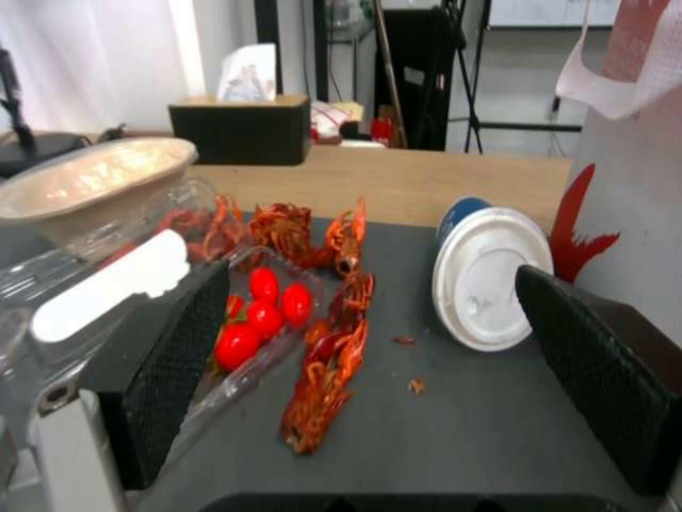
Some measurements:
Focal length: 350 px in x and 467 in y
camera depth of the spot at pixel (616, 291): 9.5 in.
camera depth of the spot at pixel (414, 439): 9.2 in.
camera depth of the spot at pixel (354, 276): 12.8 in.
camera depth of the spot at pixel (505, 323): 10.5 in.
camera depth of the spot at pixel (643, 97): 5.5 in.
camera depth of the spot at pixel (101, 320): 11.3 in.
